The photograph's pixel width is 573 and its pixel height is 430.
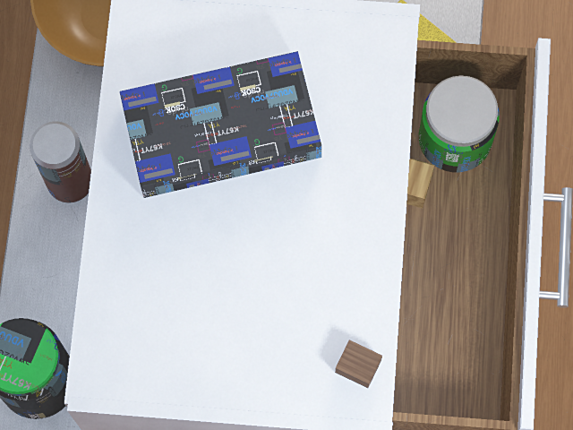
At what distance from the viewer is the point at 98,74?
2078mm

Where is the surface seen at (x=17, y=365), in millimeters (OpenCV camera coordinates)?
(-274, 154, 1846)

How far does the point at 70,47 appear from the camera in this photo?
6.771 feet

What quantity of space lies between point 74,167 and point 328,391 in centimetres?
42.8

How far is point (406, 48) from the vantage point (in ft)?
5.79

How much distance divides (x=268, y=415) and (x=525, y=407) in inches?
9.40

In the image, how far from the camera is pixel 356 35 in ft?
5.81

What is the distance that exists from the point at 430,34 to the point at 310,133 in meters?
0.40

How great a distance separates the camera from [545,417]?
282.2cm

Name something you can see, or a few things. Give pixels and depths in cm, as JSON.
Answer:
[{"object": "jar", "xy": [458, 124], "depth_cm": 179.1}, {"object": "block", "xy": [358, 364], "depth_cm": 165.7}]

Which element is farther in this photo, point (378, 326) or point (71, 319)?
point (71, 319)

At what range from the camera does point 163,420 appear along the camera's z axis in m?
1.68

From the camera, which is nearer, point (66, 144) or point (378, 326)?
point (378, 326)

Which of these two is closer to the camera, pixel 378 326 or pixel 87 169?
pixel 378 326

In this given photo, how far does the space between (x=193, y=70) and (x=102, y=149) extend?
11.8cm

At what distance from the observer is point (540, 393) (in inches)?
111.53

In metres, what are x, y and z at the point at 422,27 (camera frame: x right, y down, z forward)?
(0.154, -0.213, 2.061)

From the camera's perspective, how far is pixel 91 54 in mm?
2068
